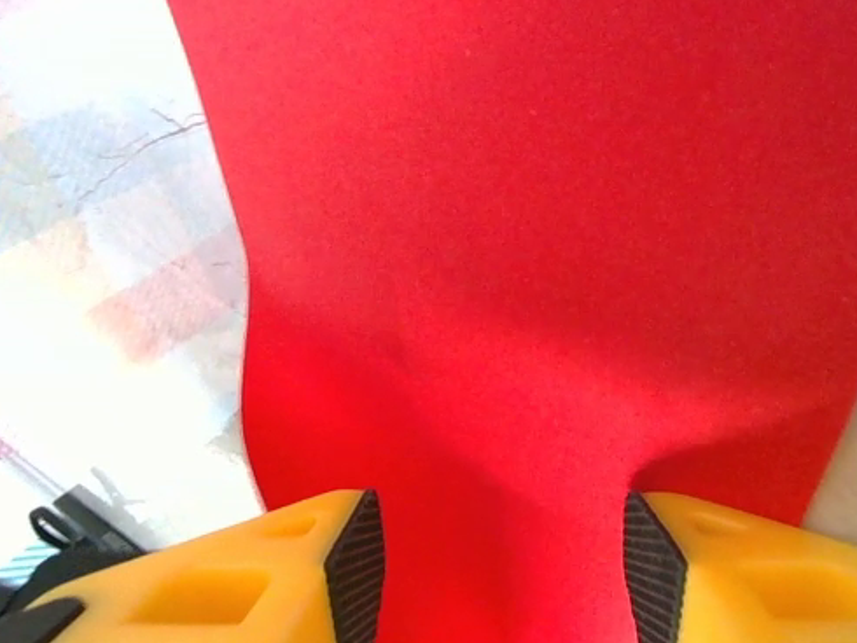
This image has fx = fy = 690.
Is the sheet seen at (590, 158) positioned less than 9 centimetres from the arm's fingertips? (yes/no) yes
